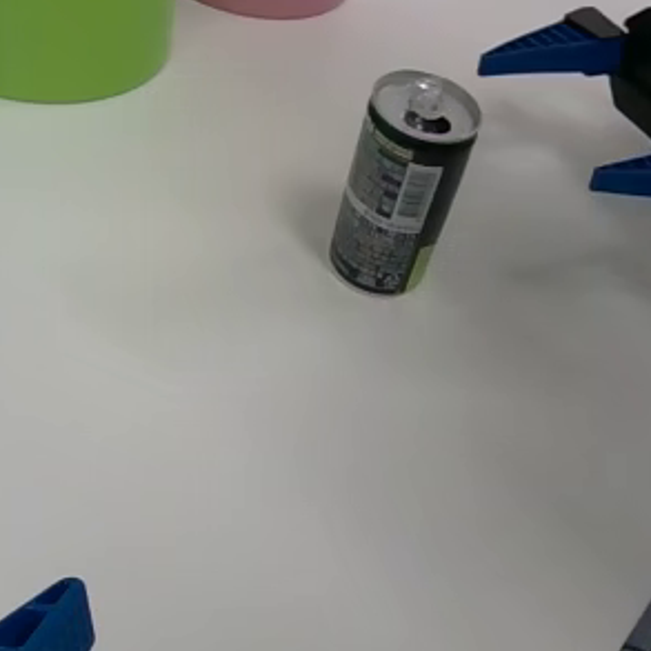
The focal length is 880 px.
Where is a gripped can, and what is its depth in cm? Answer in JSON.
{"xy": [412, 154], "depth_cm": 38.8}
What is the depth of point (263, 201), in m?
0.48
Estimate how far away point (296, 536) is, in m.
0.36
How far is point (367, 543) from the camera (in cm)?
36.2
